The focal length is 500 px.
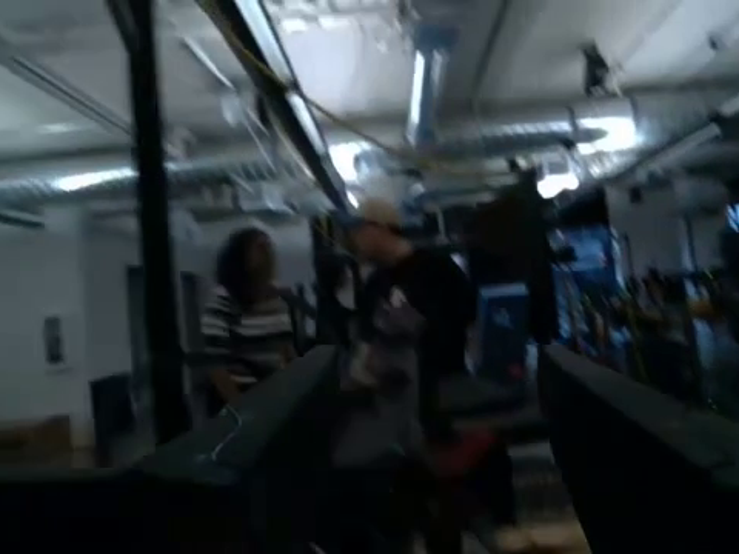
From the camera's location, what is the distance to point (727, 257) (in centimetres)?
434.2

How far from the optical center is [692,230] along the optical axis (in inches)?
181.49

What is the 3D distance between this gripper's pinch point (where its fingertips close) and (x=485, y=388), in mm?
1115

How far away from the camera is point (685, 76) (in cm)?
412.9

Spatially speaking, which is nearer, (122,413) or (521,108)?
(521,108)

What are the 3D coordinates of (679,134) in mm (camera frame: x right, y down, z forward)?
(2563, -1176, 3980)

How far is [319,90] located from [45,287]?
11.637 feet

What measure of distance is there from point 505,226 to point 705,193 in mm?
4544

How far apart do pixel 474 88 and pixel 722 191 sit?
2.654m

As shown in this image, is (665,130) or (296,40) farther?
(665,130)

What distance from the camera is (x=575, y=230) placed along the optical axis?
494.5cm

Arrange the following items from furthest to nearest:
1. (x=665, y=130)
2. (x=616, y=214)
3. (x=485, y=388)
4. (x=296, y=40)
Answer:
(x=616, y=214) → (x=665, y=130) → (x=296, y=40) → (x=485, y=388)

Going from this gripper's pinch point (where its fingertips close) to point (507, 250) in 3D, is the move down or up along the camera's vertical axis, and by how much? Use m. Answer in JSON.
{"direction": "up", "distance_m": 0.084}

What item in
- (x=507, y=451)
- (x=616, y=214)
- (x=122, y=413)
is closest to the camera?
(x=507, y=451)

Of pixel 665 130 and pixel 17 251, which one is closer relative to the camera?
pixel 665 130

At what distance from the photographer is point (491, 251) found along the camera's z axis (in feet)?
4.282

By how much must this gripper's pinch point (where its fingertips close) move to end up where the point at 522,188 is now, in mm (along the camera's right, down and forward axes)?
(318, -211, 964)

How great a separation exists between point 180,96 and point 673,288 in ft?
14.997

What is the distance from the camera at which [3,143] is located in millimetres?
4315

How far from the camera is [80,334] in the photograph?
5215 mm

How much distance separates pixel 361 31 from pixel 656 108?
2.816 meters

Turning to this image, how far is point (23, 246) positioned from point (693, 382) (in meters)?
6.612

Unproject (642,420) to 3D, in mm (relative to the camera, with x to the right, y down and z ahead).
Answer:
(39, 20, 69)

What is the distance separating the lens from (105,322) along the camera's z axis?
17.587 ft

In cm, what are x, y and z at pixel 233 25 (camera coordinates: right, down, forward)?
(-50.7, -94.1, 188.9)

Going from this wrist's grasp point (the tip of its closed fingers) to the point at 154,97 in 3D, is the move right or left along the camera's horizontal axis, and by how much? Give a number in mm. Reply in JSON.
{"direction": "left", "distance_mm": 321}

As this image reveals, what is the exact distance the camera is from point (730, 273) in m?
4.312
